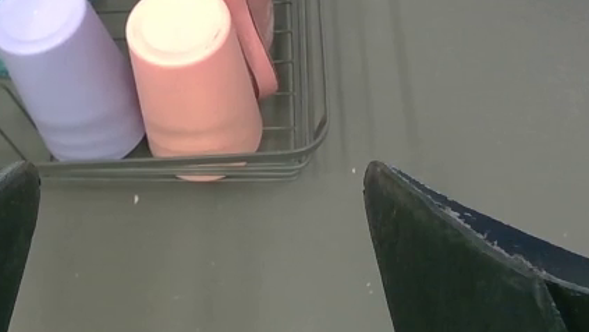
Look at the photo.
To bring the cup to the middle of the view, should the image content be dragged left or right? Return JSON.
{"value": "right"}
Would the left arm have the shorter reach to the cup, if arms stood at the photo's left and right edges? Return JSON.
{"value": "yes"}
